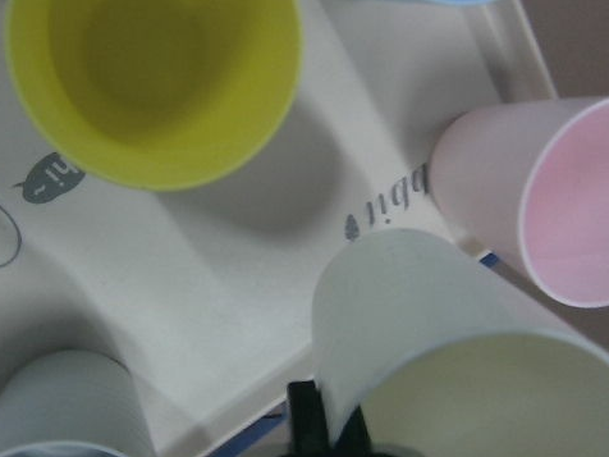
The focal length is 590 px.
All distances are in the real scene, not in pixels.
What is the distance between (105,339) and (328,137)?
0.431 ft

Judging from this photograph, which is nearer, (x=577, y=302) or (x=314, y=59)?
(x=577, y=302)

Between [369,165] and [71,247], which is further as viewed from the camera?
[369,165]

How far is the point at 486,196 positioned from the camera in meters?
0.226

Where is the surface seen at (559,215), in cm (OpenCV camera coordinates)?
(10.9, -0.6, 26.0)

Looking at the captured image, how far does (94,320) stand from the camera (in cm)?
25.2

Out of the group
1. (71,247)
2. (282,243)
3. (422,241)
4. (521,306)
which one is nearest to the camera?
(521,306)

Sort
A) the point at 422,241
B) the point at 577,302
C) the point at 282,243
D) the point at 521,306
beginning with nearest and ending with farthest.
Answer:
the point at 521,306 → the point at 422,241 → the point at 577,302 → the point at 282,243

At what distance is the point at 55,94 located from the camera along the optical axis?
172mm

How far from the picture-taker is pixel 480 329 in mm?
130

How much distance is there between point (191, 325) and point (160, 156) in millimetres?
101

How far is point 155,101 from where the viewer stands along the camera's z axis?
0.231m

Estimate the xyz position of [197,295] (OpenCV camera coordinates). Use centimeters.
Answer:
(-4.7, 3.0, 26.3)

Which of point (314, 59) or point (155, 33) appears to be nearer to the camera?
point (155, 33)

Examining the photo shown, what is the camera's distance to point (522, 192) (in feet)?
0.658

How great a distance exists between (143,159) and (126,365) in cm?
11.7

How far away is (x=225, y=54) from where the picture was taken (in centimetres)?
20.8

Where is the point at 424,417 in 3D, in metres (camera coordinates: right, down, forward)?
(0.037, 0.059, 0.188)

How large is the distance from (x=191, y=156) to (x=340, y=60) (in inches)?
3.84

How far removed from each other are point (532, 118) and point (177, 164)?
0.432ft

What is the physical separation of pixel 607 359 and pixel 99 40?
195 mm

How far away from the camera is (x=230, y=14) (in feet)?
0.638

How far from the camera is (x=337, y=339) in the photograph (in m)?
0.153
